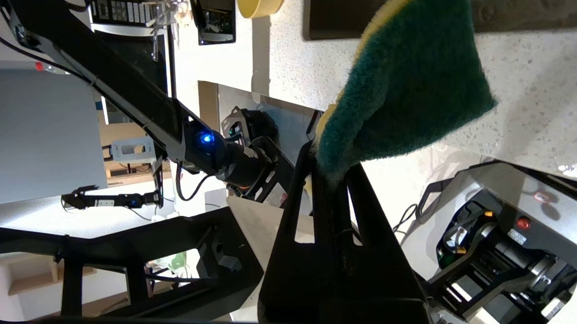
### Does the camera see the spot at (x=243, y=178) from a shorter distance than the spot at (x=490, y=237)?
yes

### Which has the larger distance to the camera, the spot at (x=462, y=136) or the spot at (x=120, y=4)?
spot at (x=120, y=4)

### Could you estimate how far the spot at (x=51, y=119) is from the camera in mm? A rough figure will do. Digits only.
1409

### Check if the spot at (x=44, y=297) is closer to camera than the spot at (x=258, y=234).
no

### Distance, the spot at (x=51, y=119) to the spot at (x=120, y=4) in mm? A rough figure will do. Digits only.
650

